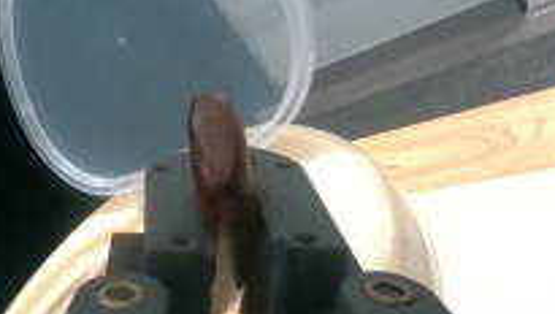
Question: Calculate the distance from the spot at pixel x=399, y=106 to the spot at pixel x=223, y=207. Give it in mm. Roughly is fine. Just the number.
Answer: 1779

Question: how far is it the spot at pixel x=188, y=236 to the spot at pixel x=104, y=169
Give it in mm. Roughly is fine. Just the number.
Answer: 196

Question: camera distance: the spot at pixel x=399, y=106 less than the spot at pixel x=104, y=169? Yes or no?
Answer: No.

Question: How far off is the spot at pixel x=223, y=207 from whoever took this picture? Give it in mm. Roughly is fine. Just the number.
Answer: 91

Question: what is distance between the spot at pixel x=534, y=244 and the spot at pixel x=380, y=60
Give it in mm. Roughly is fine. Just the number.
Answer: 1797

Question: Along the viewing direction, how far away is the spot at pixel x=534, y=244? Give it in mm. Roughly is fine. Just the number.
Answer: 325

